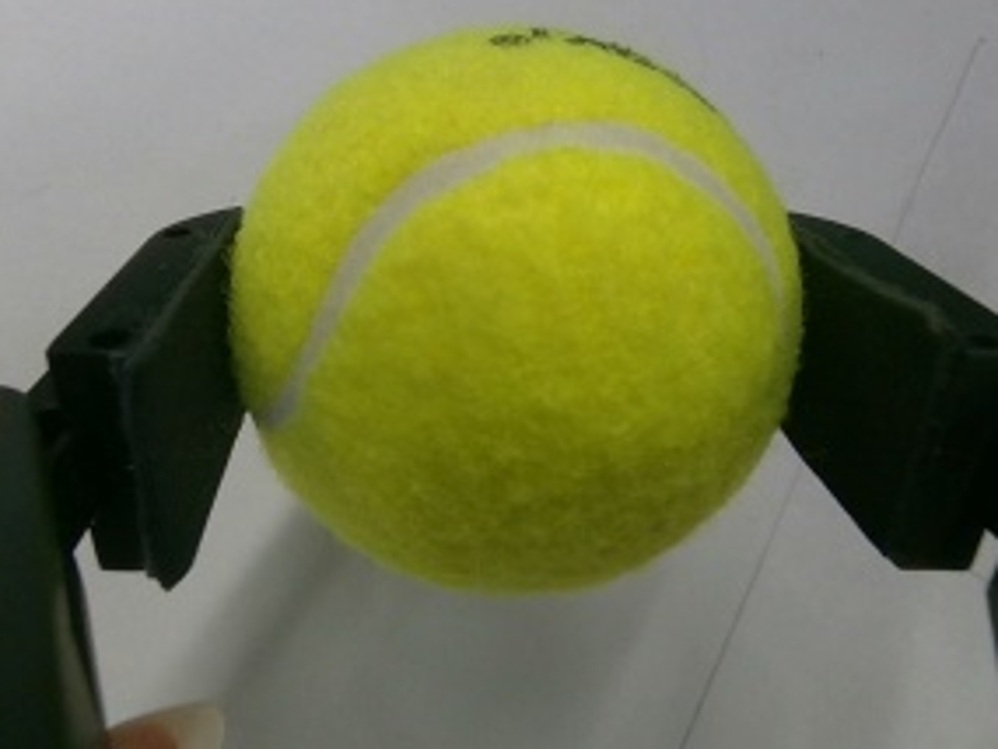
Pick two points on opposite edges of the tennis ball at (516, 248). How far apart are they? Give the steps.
Physical size: about 5.3 cm
Edge pixels: (516, 29), (516, 589)
Size in pixels = 589 - 29 = 560 px
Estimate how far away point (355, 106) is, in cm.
6.9
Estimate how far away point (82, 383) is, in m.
0.07
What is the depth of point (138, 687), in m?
0.13
